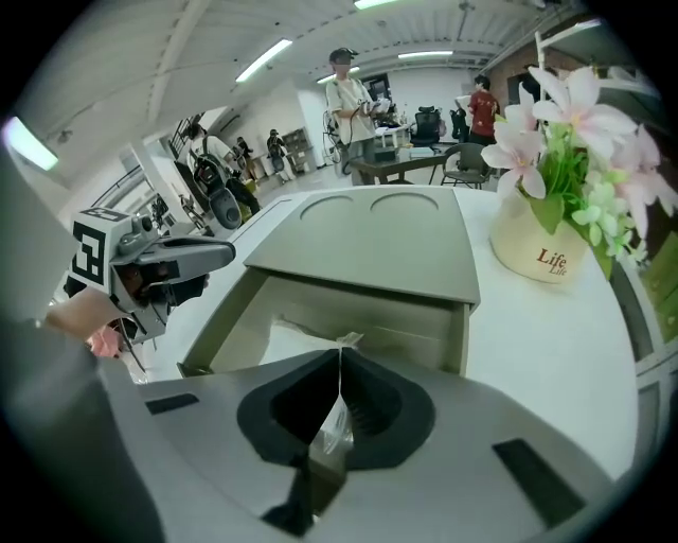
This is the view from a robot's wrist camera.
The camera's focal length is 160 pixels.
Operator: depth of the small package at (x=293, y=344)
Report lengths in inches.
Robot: 5.5 in
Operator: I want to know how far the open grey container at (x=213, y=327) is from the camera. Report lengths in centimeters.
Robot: 15.2 cm
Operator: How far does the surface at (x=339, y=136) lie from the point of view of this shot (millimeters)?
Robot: 1294 mm
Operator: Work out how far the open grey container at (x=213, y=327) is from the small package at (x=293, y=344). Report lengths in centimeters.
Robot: 10.3 cm
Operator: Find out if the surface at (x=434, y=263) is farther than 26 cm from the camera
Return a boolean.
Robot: false
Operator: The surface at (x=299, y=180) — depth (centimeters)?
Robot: 395.0 cm
